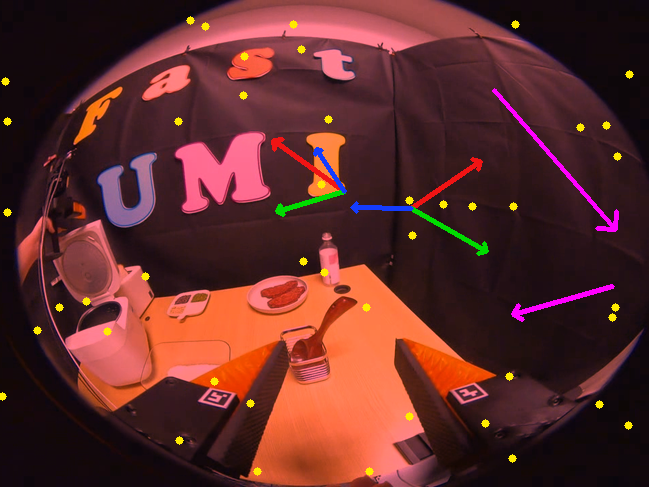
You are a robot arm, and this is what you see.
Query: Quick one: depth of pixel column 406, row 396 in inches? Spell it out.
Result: eleven inches
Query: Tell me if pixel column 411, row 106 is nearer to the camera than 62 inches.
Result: yes
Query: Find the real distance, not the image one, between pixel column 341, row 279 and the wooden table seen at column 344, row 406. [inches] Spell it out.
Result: twenty-one inches
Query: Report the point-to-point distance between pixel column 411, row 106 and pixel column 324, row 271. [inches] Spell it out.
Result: thirty-nine inches
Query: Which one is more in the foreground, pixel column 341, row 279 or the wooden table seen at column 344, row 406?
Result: the wooden table seen at column 344, row 406
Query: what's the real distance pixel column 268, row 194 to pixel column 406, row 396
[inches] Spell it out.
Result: thirty-three inches
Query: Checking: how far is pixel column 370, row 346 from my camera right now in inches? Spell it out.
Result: seventeen inches
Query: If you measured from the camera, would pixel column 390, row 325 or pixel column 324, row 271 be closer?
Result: pixel column 390, row 325
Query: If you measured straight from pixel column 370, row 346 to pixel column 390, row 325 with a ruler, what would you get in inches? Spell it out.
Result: four inches
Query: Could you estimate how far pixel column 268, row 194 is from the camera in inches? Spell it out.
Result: thirty-two inches
